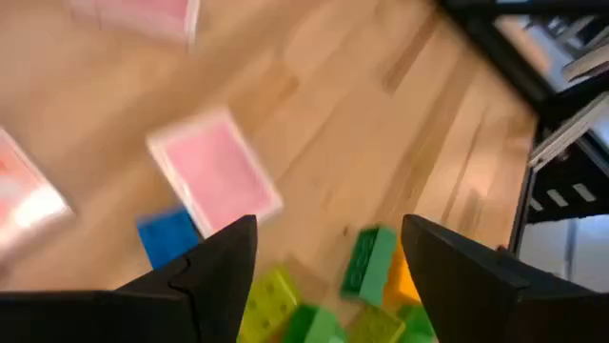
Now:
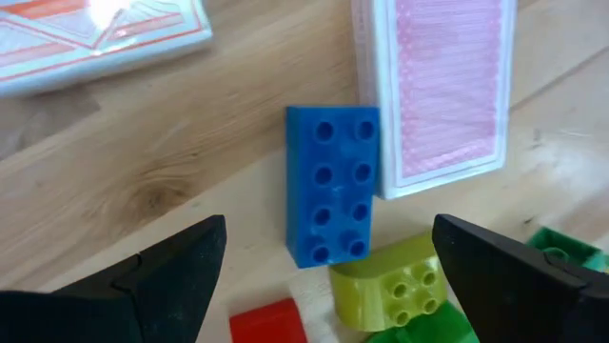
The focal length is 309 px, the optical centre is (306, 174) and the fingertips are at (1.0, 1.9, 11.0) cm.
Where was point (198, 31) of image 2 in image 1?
[56, 215]
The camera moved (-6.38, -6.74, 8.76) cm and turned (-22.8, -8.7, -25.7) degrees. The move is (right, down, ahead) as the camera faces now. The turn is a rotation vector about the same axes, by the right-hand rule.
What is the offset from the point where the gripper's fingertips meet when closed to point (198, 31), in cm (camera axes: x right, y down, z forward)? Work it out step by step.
Same point in image 1: (56, 215)
Lens distortion: too large to triangulate
Estimated depth ≈ 9.2 cm
Right of the camera = (x − centre x) × depth ÷ focal length = (198 − 306) × 9.2 ÷ 309 = -3.2 cm
Down from the camera = (y − centre y) × depth ÷ focal length = (31 − 174) × 9.2 ÷ 309 = -4.3 cm
From the fingertips = (right, down, depth) − fingertips = (-3.2, -4.3, 9.2) − (1.0, 1.9, 11.0) = (-4.2, -6.2, -1.8) cm
Between the fingers? no
